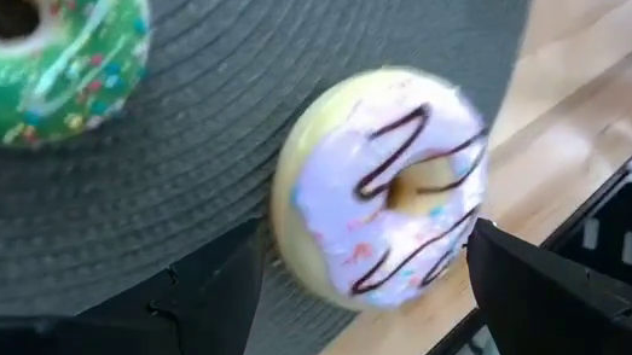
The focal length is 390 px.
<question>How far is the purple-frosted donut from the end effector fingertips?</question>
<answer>2.0 centimetres</answer>
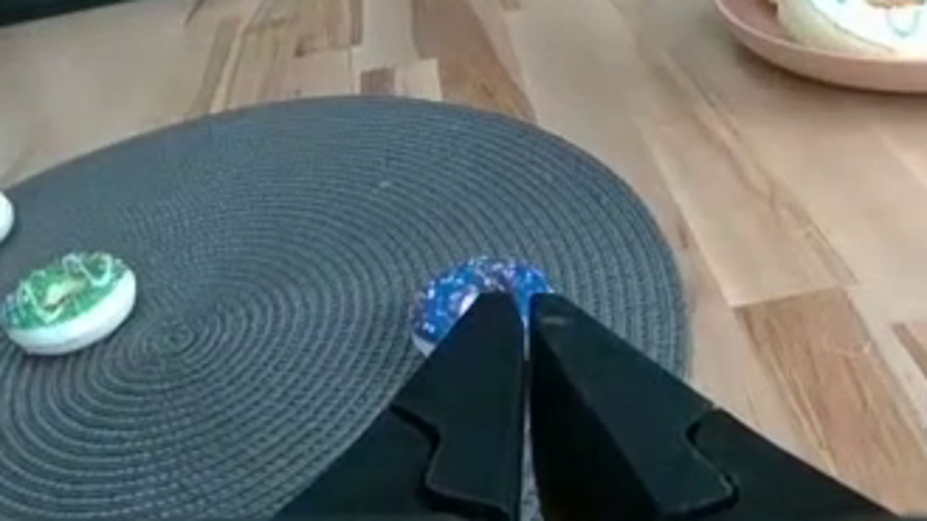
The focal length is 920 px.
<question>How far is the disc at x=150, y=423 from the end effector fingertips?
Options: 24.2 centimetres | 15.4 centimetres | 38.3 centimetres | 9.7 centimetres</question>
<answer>24.2 centimetres</answer>
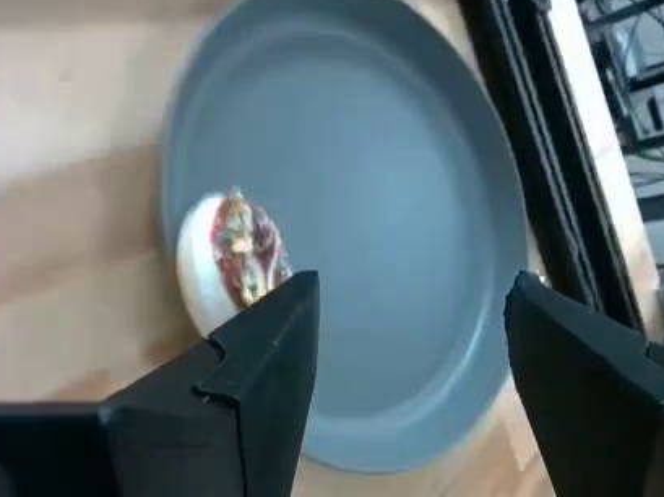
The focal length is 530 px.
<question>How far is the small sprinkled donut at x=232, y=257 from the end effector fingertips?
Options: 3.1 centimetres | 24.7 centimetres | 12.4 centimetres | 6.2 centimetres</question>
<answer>6.2 centimetres</answer>
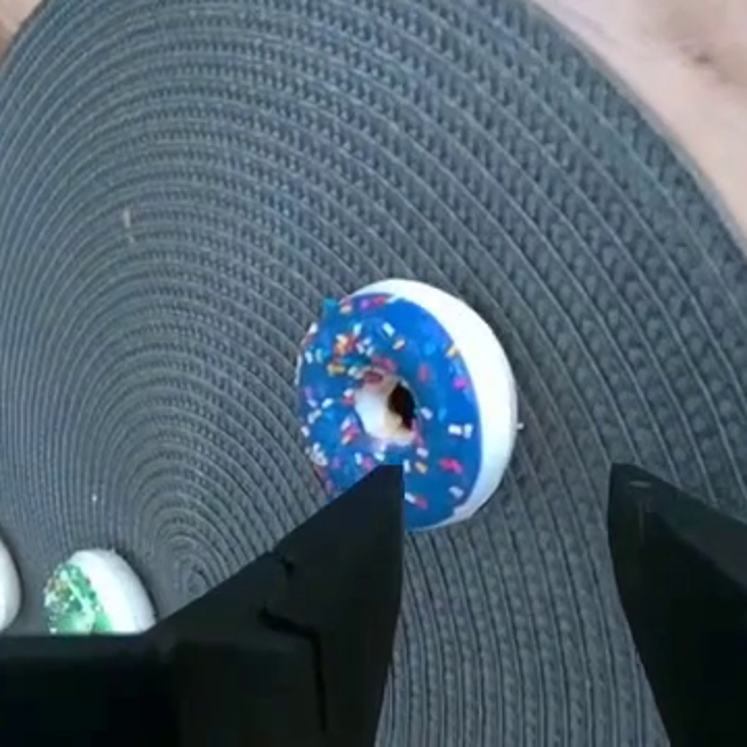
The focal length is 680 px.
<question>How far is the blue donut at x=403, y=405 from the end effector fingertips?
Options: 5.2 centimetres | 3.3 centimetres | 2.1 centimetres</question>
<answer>3.3 centimetres</answer>
